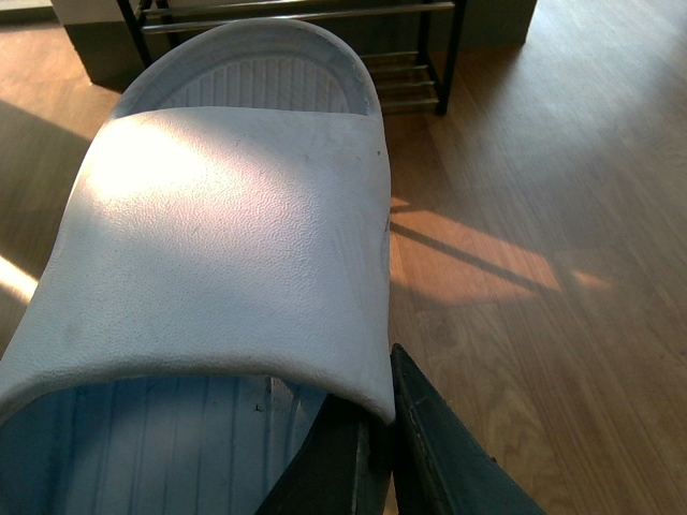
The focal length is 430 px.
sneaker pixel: sneaker not found
lifted slide in view: yes
